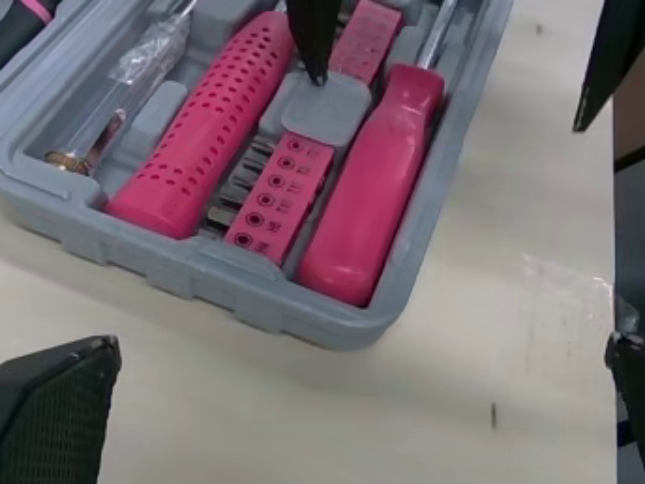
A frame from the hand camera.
Point to a pink dotted handle, then give the depth in inches.
(201, 128), 7.9 inches
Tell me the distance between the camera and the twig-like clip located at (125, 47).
I can't spot any twig-like clip.
